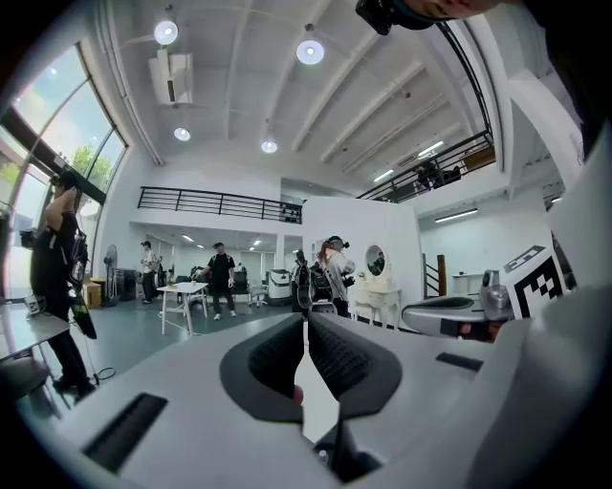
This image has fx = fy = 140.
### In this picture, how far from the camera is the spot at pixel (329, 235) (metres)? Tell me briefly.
Maybe 3.84 m.

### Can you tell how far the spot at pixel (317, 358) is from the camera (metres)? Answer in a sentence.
I'd estimate 0.08 m.

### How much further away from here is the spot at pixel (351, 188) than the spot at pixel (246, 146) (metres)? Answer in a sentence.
It's 2.09 m farther away.

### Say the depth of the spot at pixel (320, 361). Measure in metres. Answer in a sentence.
I'd estimate 0.08 m.

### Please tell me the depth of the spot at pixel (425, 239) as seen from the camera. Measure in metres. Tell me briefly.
Estimated at 3.85 m.

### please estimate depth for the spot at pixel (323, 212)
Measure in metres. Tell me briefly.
Somewhere near 4.15 m.

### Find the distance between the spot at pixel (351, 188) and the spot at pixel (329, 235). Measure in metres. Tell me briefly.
4.31 m or so.

